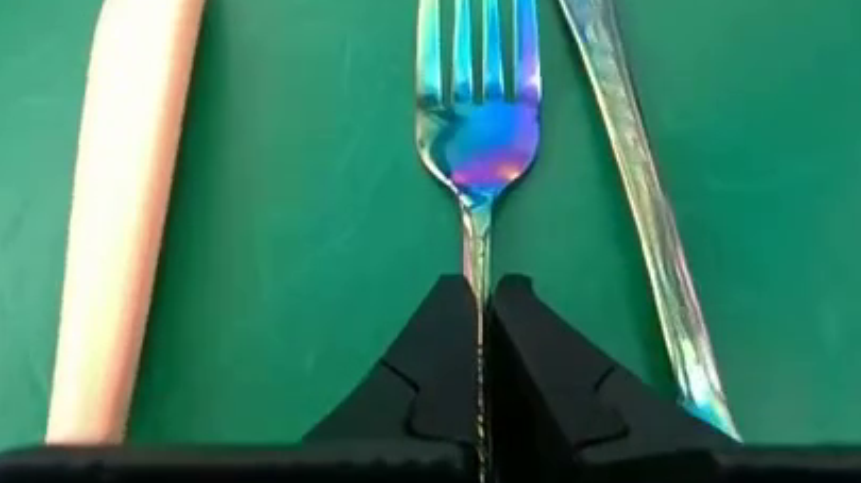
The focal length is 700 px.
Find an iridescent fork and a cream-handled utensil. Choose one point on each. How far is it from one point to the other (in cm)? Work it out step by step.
Iridescent fork: at (473, 81), depth ≈ 14.0 cm
Cream-handled utensil: at (124, 169), depth ≈ 12.5 cm
Difference in the image plane ≈ 6.7 cm
Depth difference = 14.0 − 12.5 = 1.5 cm
Total distance = √(difference in the image plane² + depth difference²) = √(6.7² + 1.5²) = 6.9 cm
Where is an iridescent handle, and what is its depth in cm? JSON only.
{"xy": [617, 124], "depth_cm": 13.0}
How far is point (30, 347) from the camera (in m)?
0.126
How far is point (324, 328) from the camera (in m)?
0.121
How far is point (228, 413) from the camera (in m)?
0.115
